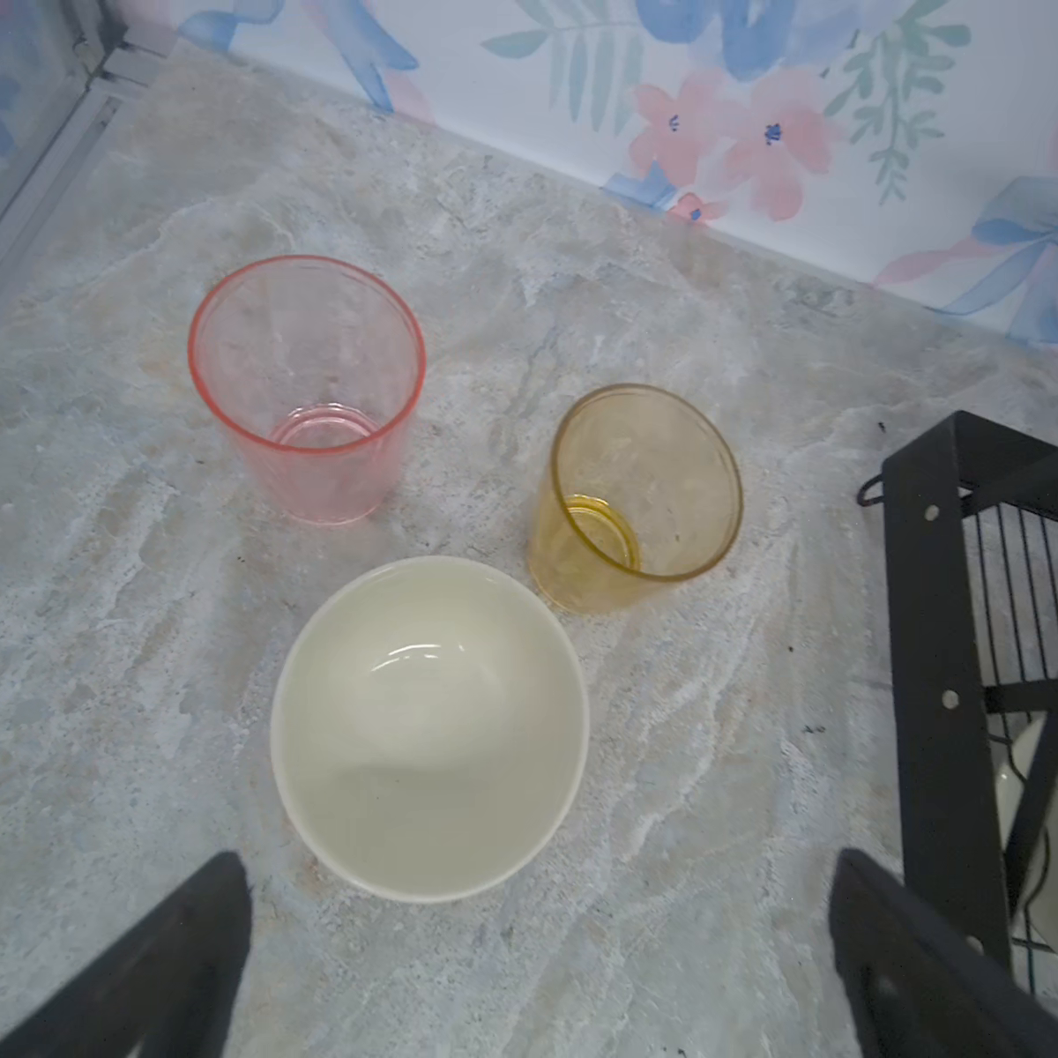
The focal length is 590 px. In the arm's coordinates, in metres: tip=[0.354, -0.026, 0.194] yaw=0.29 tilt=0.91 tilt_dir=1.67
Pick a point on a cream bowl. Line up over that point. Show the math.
Cream bowl: at (431, 728)
Going straight down, the gripper lands at: (441, 852)
Gap right in the picture ≈ -0.003 m
Gap up in the picture ≈ 0.046 m
Picture right, in the arm's axes = (cos(yaw), sin(yaw)) = (cos(0.29), sin(0.29)) = (0.958, 0.286)
Picture up, in the arm's axes = (-sin(yaw), cos(yaw)) = (-0.286, 0.958)
Move = gap right × picture right + gap up × picture up = -0.003 × (0.958, 0.286) + 0.046 × (-0.286, 0.958) = (-0.016, 0.043) m
Target = tip + move = (0.354, -0.026) + (-0.016, 0.043) = (0.338, 0.017) m
Length of the move = √((-0.016)² + 0.043²) = 0.046 m
Lined up already (within 0.02 m)? 0.046 ≥ 0.02, so no
